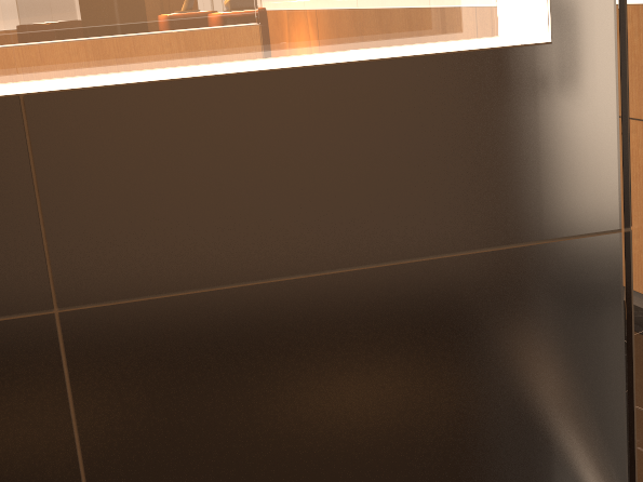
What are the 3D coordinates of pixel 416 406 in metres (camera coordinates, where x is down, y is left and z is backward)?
(0.44, -0.25, -2.56)

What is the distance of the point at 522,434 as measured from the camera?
8.63 ft

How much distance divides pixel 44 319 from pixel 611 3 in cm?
160

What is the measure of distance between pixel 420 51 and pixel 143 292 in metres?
0.90

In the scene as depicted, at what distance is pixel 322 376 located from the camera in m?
2.49

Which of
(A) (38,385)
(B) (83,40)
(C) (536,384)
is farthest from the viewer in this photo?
(C) (536,384)

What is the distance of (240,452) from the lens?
8.22 feet

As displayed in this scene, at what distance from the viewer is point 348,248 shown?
2.42 meters

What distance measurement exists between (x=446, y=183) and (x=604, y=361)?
695mm

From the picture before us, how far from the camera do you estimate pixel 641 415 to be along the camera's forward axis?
2594 millimetres

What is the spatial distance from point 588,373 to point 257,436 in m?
0.91

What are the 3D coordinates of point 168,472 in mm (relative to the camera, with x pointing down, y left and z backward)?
(587, 387, -2489)

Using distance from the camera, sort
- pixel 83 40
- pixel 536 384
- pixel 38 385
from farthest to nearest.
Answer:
1. pixel 536 384
2. pixel 38 385
3. pixel 83 40

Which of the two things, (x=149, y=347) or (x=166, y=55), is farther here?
(x=149, y=347)

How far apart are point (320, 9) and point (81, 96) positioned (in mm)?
592

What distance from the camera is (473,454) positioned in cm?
262

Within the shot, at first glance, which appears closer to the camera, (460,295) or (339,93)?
(339,93)

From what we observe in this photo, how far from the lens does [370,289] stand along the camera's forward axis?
2.46 metres

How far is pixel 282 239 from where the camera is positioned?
2.39 metres

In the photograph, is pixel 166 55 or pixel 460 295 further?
pixel 460 295

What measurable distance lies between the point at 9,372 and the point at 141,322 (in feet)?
1.07

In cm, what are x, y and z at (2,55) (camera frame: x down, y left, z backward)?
(-42, 71, -219)

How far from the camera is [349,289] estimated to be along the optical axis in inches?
96.3
